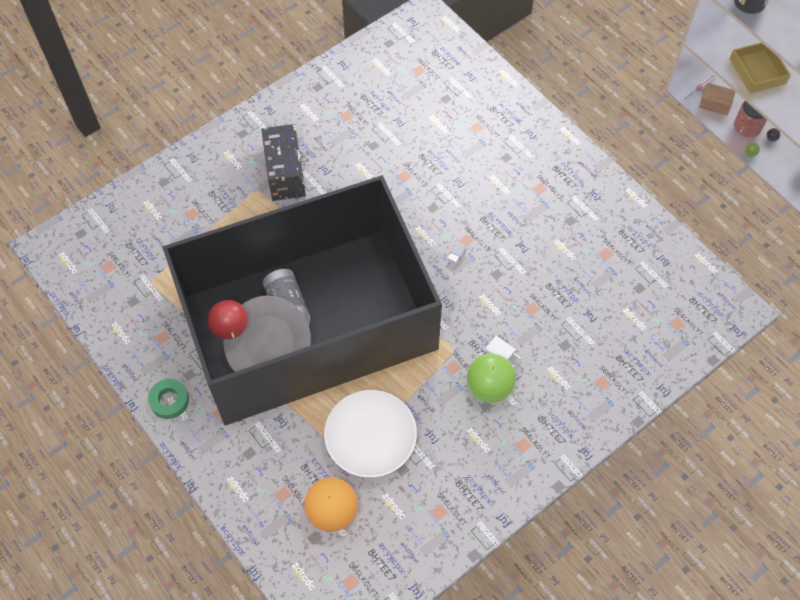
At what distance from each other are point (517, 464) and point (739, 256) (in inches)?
58.82

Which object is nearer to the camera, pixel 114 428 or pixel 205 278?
pixel 205 278

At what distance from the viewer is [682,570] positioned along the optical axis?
8.384ft

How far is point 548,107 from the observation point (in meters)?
2.054

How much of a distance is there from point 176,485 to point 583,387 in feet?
4.151

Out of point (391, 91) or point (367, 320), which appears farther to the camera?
point (391, 91)

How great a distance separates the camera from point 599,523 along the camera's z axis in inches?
102.69

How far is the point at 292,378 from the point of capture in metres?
1.692

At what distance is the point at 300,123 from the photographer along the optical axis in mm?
2037

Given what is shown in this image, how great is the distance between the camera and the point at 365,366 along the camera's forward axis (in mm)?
1760

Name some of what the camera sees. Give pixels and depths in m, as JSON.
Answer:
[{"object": "box", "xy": [283, 162], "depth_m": 1.911}, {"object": "plate", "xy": [268, 332], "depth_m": 1.781}]

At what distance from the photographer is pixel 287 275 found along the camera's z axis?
71.70 inches

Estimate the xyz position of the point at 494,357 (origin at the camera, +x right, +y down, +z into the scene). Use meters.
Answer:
(0.154, 0.094, 1.734)

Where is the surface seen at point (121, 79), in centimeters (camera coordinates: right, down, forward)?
(-84.7, -67.1, 324.3)

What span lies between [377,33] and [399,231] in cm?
56.6

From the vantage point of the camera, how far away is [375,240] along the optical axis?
1.911 m

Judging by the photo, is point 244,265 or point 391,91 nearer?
point 244,265

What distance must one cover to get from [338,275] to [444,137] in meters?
0.357
